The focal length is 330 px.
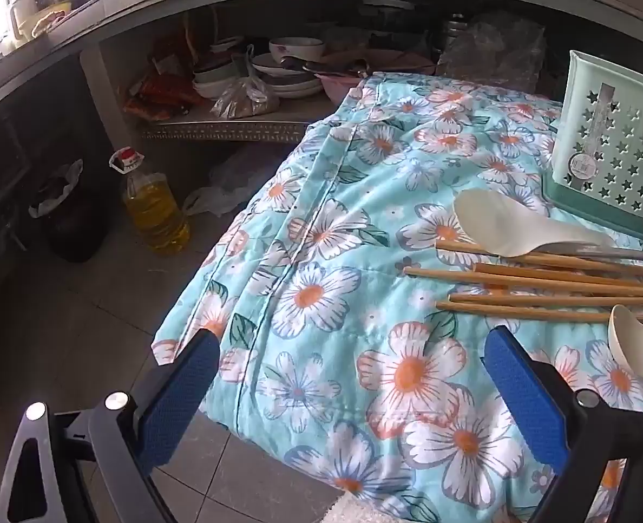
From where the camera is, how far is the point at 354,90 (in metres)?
0.465

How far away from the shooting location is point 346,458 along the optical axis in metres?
0.161

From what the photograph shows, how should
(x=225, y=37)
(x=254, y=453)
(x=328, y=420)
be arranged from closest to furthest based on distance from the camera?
(x=328, y=420) → (x=254, y=453) → (x=225, y=37)

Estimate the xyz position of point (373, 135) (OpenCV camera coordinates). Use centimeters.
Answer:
(5.4, -13.6, 33.8)

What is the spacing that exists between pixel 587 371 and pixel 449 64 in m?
0.619

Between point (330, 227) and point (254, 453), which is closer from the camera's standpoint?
point (330, 227)

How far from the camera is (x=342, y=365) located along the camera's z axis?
193 millimetres

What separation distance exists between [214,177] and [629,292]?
46.71 inches

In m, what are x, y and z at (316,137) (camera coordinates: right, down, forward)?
(-0.008, -0.143, 0.368)

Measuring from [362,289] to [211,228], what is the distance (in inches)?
35.42

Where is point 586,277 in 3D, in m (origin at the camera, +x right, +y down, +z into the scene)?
(0.197, 0.016, 0.192)

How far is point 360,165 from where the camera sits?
319mm

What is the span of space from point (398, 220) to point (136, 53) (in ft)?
3.198

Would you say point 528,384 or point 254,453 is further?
point 254,453

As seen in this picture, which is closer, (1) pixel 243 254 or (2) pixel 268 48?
(1) pixel 243 254

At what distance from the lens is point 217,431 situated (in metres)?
0.644

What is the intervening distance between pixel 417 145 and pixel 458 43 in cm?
40.4

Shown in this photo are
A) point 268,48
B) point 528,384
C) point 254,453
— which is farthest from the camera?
point 268,48

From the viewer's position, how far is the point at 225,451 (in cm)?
61.5

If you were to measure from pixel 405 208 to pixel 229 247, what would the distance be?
0.154 metres

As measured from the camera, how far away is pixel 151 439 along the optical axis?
0.065m

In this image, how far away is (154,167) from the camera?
927mm

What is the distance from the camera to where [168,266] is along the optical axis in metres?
0.953
